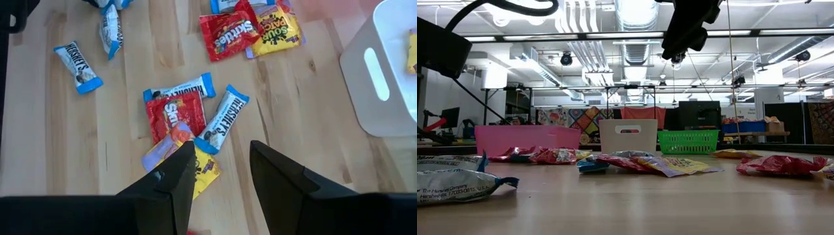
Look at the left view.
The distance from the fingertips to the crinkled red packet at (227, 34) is 0.222 meters.
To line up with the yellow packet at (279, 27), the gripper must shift right.
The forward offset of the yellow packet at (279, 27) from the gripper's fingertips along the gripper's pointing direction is 0.211 meters.
